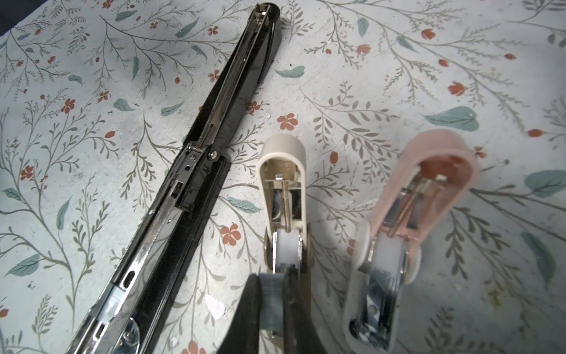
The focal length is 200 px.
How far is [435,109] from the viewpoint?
0.149 meters

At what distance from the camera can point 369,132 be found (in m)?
0.152

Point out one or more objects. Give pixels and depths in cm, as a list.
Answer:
- cream stapler [283,159]: 8.4 cm
- staple strip [271,301]: 8.4 cm

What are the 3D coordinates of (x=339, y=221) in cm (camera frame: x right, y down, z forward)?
(4.6, 3.2, 13.6)

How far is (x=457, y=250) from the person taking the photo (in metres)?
0.119

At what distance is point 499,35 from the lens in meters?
0.157

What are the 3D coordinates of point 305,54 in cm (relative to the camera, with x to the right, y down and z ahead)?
(3.2, -10.5, 18.8)

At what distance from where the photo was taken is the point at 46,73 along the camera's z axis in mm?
257

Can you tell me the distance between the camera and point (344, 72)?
6.83 inches

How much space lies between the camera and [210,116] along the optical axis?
152mm

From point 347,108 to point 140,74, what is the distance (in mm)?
224

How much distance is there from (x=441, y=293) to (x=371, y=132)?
0.103 meters

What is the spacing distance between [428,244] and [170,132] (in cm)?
21.7

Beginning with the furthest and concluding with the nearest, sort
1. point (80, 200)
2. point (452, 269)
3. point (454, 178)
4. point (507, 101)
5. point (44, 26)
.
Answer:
point (44, 26), point (80, 200), point (507, 101), point (452, 269), point (454, 178)

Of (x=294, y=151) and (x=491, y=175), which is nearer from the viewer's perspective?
(x=294, y=151)

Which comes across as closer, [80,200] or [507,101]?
[507,101]

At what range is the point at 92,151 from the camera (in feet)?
0.652

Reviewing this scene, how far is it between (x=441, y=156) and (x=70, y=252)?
25.9 cm
